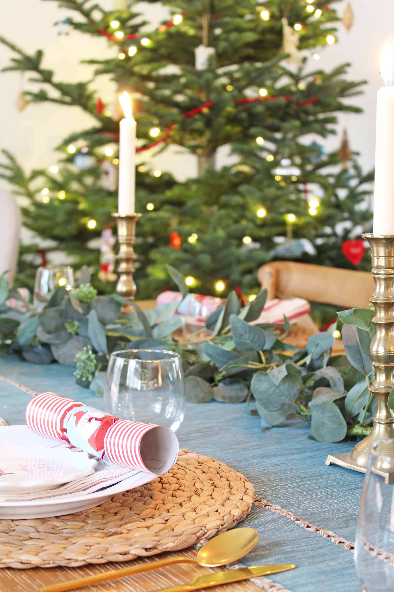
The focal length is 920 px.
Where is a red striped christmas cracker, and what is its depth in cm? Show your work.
Pixel: (103, 434)
Endpoints: (26, 408), (175, 457)
Span in pixels = √((175 − 26)² + (457 − 408)²) = 157 px
Actual span ≈ 16.6 cm
Depth = focal length × actual span / span in pixels = 920 × 16.6 / 157 = 97.3 cm
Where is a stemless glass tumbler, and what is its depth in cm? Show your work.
Pixel: (146, 387)
Endpoints: (108, 367), (184, 407)
Span in pixels = √((184 − 108)² + (407 − 367)²) = 86 px
Actual span ≈ 9.8 cm
Depth = focal length × actual span / span in pixels = 920 × 9.8 / 86 = 104.8 cm
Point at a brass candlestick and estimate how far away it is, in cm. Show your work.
Pixel: (126, 254)
Endpoints: (126, 215), (127, 299)
Span in pixels = √((127 − 126)² + (299 − 215)²) = 84 px
Actual span ≈ 13.8 cm
Depth = focal length × actual span / span in pixels = 920 × 13.8 / 84 = 151.1 cm
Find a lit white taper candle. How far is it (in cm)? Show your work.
Pixel: (127, 160)
Endpoints: (126, 92), (126, 214)
Span in pixels = 214 − 92 = 122 px
Actual span ≈ 19.6 cm
Depth = focal length × actual span / span in pixels = 920 × 19.6 / 122 = 147.8 cm
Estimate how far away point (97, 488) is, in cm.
93.5
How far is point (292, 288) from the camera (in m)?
2.163
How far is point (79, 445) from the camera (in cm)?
98.8
